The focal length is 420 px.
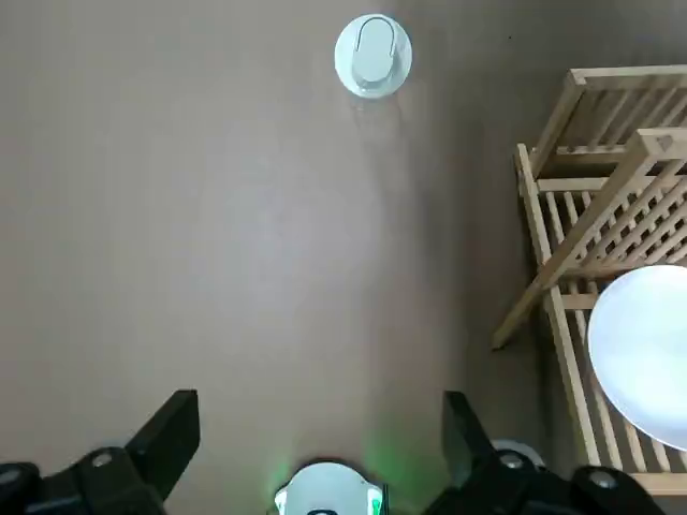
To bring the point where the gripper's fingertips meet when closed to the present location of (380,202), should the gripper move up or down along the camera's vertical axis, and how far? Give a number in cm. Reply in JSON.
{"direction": "up", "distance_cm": 13.5}

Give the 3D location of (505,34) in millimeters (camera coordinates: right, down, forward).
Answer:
(198, -283, 511)

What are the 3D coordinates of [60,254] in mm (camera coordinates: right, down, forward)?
(-421, -13, 611)

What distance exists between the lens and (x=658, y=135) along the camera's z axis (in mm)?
288

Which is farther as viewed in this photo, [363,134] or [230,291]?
[230,291]

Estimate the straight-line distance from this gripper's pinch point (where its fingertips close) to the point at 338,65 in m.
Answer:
0.263

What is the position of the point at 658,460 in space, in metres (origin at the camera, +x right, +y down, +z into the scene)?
(0.306, 0.193, 0.404)

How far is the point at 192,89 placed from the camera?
538 millimetres

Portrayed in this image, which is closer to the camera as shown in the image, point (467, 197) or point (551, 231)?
point (551, 231)

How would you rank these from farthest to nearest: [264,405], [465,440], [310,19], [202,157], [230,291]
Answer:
[264,405] → [230,291] → [202,157] → [310,19] → [465,440]

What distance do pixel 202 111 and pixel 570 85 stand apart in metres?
0.436

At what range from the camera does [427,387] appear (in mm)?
665

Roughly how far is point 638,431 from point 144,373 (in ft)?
2.211

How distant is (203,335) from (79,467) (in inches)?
22.69

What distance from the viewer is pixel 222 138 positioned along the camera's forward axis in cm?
55.6

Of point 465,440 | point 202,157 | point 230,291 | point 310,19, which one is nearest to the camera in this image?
point 465,440

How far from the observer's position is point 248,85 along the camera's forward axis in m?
0.534

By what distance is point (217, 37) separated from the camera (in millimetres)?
518

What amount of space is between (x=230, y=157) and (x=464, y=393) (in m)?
0.505

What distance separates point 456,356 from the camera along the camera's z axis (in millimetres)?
647

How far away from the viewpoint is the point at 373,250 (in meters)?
0.599

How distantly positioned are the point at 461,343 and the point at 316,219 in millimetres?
292

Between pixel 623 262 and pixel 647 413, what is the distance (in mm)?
154

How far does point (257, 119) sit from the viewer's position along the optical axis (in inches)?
21.53

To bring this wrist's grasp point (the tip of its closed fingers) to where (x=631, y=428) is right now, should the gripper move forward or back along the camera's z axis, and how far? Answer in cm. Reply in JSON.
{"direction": "forward", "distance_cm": 24.9}

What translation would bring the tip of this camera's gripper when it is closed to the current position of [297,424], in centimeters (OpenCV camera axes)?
(-7.1, 21.7, 53.5)

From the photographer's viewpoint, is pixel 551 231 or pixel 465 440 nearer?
pixel 465 440
